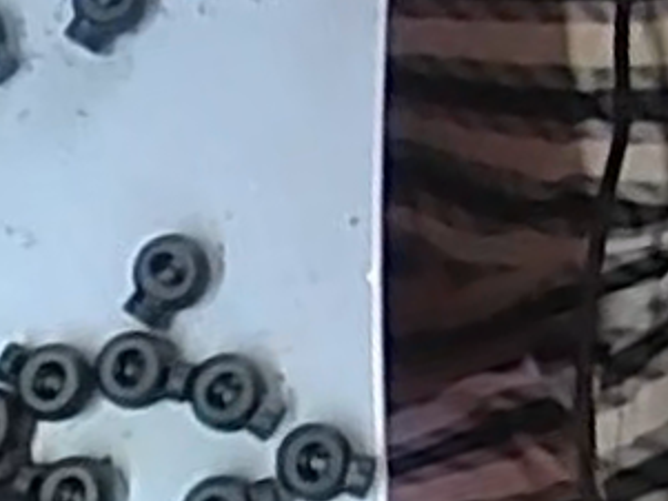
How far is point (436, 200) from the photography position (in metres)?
0.636

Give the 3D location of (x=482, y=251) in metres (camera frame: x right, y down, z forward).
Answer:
(0.057, 0.000, 0.631)

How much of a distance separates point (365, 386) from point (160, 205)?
0.218 ft

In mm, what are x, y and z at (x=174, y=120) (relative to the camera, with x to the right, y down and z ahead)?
(-39, -32, 408)

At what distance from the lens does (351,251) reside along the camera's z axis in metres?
0.398

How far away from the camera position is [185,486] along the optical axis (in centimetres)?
38.8

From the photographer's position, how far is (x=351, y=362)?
1.292ft

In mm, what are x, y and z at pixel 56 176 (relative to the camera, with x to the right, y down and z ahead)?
(-68, -18, 407)

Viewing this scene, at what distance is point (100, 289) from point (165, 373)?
0.090ft

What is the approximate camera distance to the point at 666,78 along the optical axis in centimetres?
56.5

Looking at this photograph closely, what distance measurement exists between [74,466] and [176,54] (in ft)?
0.338

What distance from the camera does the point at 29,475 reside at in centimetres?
38.7

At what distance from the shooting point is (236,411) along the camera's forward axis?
0.385 meters

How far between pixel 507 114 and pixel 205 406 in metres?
0.250

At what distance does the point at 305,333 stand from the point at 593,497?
0.180 meters

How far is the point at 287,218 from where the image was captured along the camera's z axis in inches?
15.75

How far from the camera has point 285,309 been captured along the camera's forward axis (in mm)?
397

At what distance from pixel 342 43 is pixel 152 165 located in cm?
5.5
